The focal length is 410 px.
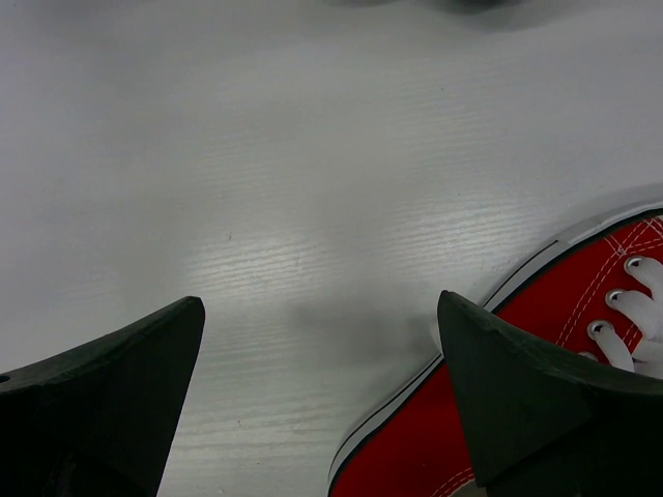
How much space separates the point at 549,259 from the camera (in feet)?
0.633

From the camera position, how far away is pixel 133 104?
0.826 ft

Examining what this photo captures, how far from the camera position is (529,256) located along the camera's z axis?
0.712 feet

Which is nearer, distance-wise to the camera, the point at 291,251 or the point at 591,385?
the point at 591,385

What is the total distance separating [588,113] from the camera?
0.720ft

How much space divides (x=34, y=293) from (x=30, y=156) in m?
0.087

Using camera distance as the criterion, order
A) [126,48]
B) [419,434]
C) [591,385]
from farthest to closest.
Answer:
[126,48]
[419,434]
[591,385]

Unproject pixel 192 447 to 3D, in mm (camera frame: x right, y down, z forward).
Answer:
(-80, 111, 230)

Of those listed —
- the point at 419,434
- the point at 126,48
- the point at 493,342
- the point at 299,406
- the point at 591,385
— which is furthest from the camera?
the point at 126,48

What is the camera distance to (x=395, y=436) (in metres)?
0.186

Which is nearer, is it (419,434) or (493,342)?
(493,342)

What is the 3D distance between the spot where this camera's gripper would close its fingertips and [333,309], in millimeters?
79

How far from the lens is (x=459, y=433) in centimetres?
17.4

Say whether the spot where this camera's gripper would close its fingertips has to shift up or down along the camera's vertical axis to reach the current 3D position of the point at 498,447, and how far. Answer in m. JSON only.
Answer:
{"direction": "down", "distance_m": 0.028}

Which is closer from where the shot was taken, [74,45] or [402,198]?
[402,198]

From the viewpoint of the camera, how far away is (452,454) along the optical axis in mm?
172

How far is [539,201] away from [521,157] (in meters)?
0.026

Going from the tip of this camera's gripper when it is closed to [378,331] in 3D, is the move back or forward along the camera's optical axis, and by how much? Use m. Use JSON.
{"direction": "forward", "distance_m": 0.074}

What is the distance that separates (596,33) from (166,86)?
25.0 cm

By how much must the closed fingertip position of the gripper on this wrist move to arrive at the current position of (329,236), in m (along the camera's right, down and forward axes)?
(0.003, -0.028, 0.082)

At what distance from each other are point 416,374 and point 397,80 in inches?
6.48

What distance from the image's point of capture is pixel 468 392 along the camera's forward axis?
0.387ft

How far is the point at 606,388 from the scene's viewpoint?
0.208 feet

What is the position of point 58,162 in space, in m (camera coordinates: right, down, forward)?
(-0.173, -0.056, 0.255)

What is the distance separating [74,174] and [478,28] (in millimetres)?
257

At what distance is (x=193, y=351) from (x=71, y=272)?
157mm

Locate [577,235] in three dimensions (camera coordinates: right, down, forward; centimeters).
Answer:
(11.9, -0.8, 19.8)
